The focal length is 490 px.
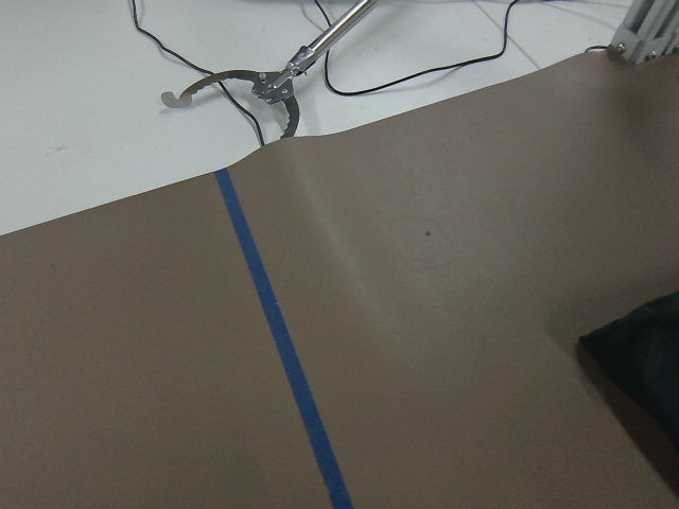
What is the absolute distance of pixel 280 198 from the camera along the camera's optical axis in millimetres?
364

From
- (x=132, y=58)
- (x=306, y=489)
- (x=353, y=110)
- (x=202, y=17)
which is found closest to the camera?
(x=306, y=489)

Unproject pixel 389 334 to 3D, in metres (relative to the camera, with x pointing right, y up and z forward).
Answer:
(0.031, -0.048, 0.308)

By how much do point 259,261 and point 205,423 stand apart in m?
0.110

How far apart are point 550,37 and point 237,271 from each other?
1.765ft

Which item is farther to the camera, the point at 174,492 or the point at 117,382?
the point at 117,382

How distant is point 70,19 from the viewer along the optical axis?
0.657 meters

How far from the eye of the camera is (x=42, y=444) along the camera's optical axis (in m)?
0.277

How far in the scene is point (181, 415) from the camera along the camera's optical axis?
0.285 metres

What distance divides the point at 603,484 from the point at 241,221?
27.4cm

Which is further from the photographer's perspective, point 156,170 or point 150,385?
point 156,170

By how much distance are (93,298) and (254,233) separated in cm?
11.3

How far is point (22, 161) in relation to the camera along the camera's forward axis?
524 millimetres

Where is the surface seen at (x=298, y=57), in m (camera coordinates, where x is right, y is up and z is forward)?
(-0.047, 0.228, 0.563)

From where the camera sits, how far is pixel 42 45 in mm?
628

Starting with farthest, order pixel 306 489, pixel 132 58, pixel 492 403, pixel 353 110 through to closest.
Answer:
pixel 132 58 → pixel 353 110 → pixel 492 403 → pixel 306 489

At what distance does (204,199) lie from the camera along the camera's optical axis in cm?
36.5

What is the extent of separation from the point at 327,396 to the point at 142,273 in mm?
151

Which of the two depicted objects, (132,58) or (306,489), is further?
(132,58)

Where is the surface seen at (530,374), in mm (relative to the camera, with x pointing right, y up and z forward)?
(114, -70, 295)

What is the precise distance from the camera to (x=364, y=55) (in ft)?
2.016

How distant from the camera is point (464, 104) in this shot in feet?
1.364

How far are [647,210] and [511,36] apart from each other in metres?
0.373
